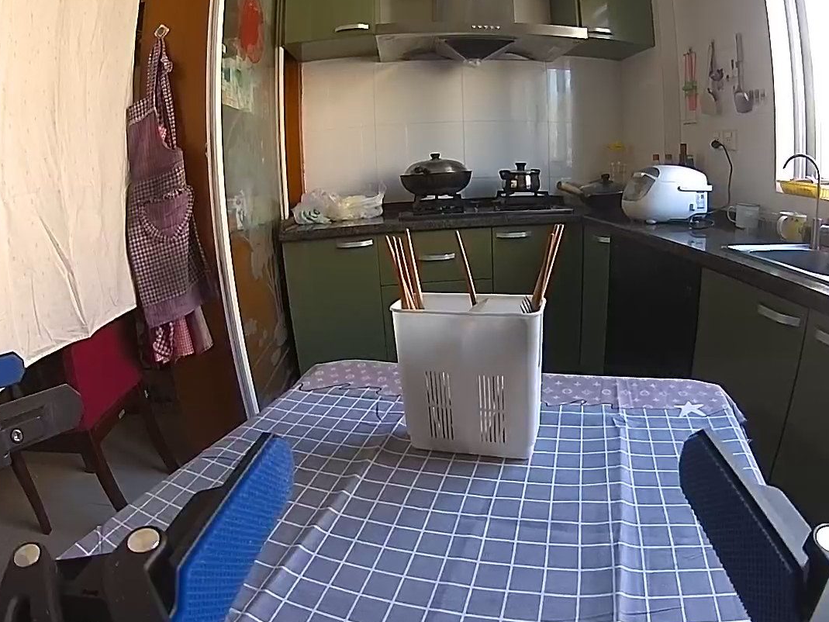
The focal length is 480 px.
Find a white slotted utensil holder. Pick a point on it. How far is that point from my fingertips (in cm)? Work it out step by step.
Where the fingertips would meet: at (484, 439), depth ≈ 12.9 cm
White slotted utensil holder: at (471, 380), depth ≈ 45.0 cm
Ahead = object depth - fingertip depth = 45.0 - 12.9 = 32.1 cm
Right of the fingertips ≈ -0.9 cm
Down from the fingertips ≈ 3.2 cm
Straight-line distance = sqrt(ahead^2 + right^2 + down^2) = sqrt(32.1^2 + (-0.9)^2 + 3.2^2) = 32.3 cm
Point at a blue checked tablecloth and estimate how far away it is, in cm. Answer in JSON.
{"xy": [485, 572], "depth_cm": 32.2}
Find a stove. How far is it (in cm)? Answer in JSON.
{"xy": [478, 205], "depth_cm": 214.6}
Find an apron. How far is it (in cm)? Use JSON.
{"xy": [164, 231], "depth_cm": 116.5}
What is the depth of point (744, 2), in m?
1.385
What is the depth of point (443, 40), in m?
1.904
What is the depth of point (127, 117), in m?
1.079
